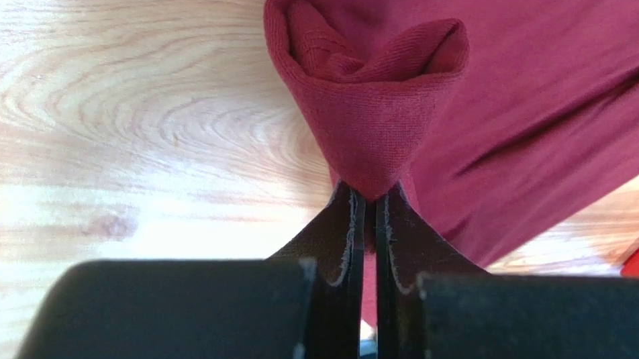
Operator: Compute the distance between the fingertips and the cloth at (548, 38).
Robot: 10.3 centimeters
